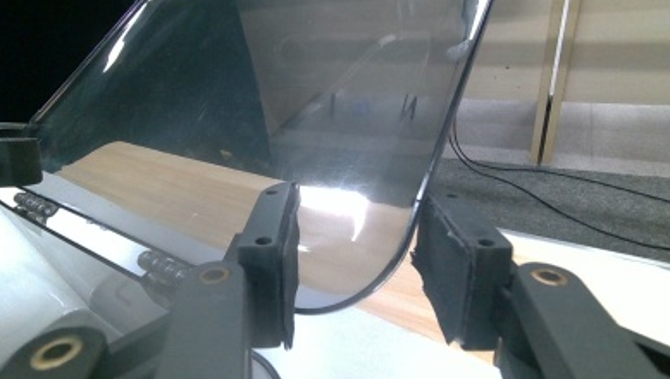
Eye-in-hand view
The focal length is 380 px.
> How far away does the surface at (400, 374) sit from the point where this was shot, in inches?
about 6.7 inches
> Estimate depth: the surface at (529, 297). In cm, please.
about 6.4 centimetres
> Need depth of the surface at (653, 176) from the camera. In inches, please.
about 46.5 inches
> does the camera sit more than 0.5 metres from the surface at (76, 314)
no
